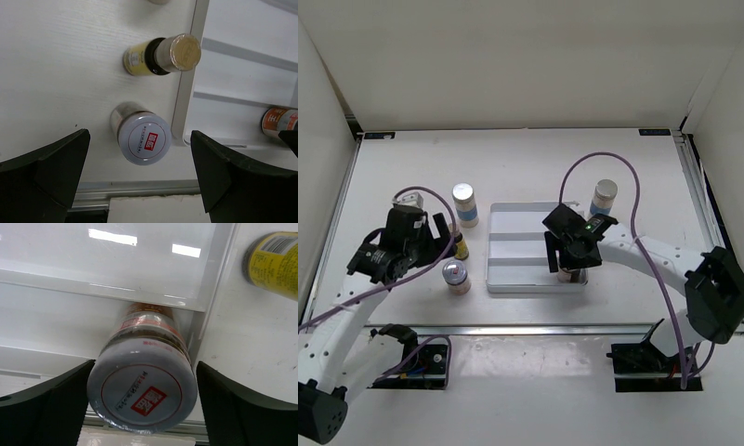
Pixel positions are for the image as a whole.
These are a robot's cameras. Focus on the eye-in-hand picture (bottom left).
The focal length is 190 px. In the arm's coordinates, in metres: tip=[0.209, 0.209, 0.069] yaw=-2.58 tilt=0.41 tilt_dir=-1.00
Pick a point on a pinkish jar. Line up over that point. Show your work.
Pinkish jar: pixel (143, 393)
Going straight down, the gripper lands at: (145, 365)
Offset right in the picture ~ 0.002 m
Offset up in the picture ~ 0.012 m (measured in the arm's xy plane; from this camera angle, the point appears below the landing spot)
Picture right, in the arm's axes = (cos(yaw), sin(yaw)) = (cos(-2.58), sin(-2.58)) = (-0.846, -0.533)
Picture up, in the arm's axes = (-sin(yaw), cos(yaw)) = (0.533, -0.846)
Move = offset right * picture right + offset up * picture up = 0.002 * (-0.846, -0.533) + 0.012 * (0.533, -0.846) = (0.005, -0.011) m
New position = tip + move = (0.209, 0.209) + (0.005, -0.011) = (0.214, 0.198) m
Length of the move = sqrt(0.005**2 + (-0.011)**2) = 0.012 m
Lined up already (within 0.02 m)? 0.012 < 0.02, so yes
